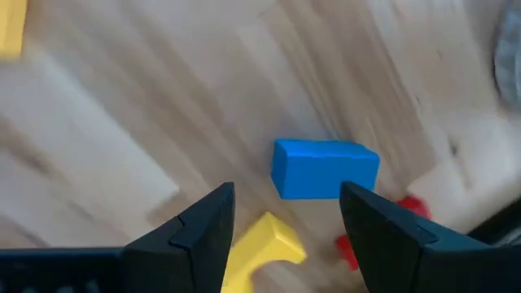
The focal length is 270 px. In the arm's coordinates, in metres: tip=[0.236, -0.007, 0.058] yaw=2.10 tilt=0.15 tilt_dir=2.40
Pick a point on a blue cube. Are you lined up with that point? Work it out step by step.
Blue cube: pixel (313, 163)
Where the gripper would land: (265, 139)
Gap right in the picture ≈ 0.024 m
Gap up in the picture ≈ -0.006 m
Picture right, in the arm's axes = (cos(yaw), sin(yaw)) = (cos(2.10), sin(2.10)) = (-0.505, 0.863)
Picture up, in the arm's axes = (-sin(yaw), cos(yaw)) = (-0.863, -0.505)
Move = gap right × picture right + gap up × picture up = 0.024 × (-0.505, 0.863) + (-0.006) × (-0.863, -0.505) = (-0.007, 0.024) m
New position = tip + move = (0.236, -0.007) + (-0.007, 0.024) = (0.229, 0.017) m
Length of the move = √((-0.007)² + 0.024²) = 0.025 m
Lined up (within 0.02 m)? 0.025 ≥ 0.02, so no
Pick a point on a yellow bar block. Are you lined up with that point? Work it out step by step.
Yellow bar block: pixel (269, 244)
Where the gripper would land: (265, 139)
Gap right in the picture ≈ -0.002 m
Gap up in the picture ≈ -0.064 m
Picture right, in the arm's axes = (cos(yaw), sin(yaw)) = (cos(2.10), sin(2.10)) = (-0.505, 0.863)
Picture up, in the arm's axes = (-sin(yaw), cos(yaw)) = (-0.863, -0.505)
Move = gap right × picture right + gap up × picture up = -0.002 × (-0.505, 0.863) + (-0.064) × (-0.863, -0.505) = (0.056, 0.031) m
New position = tip + move = (0.236, -0.007) + (0.056, 0.031) = (0.292, 0.024) m
Length of the move = √(0.056² + 0.031²) = 0.064 m
Lined up (within 0.02 m)? 0.064 ≥ 0.02, so no
